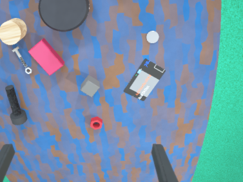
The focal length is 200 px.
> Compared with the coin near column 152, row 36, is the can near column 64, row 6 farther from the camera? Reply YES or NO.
NO.
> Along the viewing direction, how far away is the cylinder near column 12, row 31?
0.306 m.
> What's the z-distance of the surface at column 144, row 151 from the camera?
0.528 m.
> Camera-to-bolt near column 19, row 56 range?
0.353 m.
